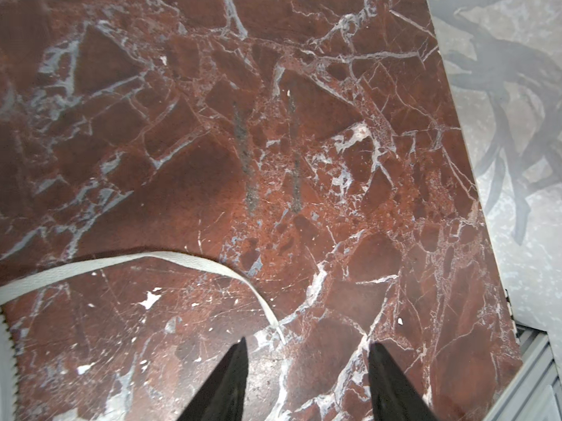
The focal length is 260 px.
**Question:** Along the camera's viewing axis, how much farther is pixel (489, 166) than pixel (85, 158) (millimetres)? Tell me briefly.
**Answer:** 200 mm, approximately.

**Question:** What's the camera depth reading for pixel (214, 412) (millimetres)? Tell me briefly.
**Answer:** 68 mm, roughly.

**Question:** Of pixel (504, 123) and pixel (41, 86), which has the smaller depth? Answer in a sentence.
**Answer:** Pixel (41, 86) is closest.

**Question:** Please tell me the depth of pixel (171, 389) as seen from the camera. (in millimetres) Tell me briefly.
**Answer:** Somewhere near 197 mm.

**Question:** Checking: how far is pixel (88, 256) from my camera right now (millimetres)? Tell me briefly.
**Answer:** Approximately 186 mm.

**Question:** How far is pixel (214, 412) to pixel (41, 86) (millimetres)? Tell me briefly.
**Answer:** Best guess: 214 mm.

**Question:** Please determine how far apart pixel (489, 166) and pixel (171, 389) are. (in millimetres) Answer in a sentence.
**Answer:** I get 491 mm.

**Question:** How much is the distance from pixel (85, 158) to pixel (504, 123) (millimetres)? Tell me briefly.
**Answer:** approx 496 mm

